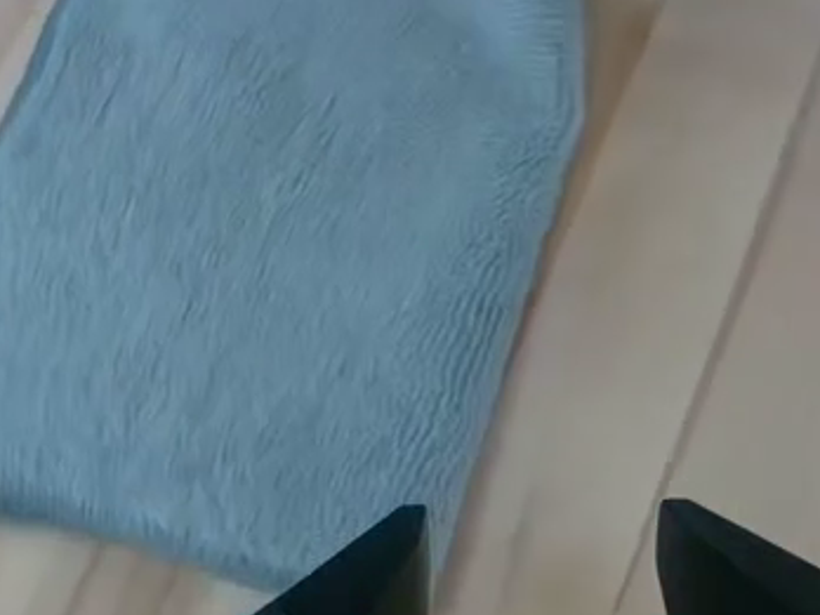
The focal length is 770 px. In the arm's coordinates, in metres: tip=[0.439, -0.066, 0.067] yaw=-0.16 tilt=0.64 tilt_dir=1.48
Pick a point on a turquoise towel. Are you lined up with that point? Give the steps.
Turquoise towel: pixel (187, 375)
Spot straight below the gripper: (530, 573)
Offset right in the picture ≈ -0.086 m
Offset up in the picture ≈ 0.050 m
Picture right, in the arm's axes = (cos(yaw), sin(yaw)) = (cos(-0.16), sin(-0.16)) = (0.987, -0.159)
Picture up, in the arm's axes = (-sin(yaw), cos(yaw)) = (0.159, 0.987)
Move = offset right × picture right + offset up × picture up = -0.086 × (0.987, -0.159) + 0.050 × (0.159, 0.987) = (-0.077, 0.063) m
New position = tip + move = (0.439, -0.066) + (-0.077, 0.063) = (0.362, -0.003) m
Distance to move = √((-0.077)² + 0.063²) = 0.099 m
Lined up (within 0.02 m)? 0.099 ≥ 0.02, so no
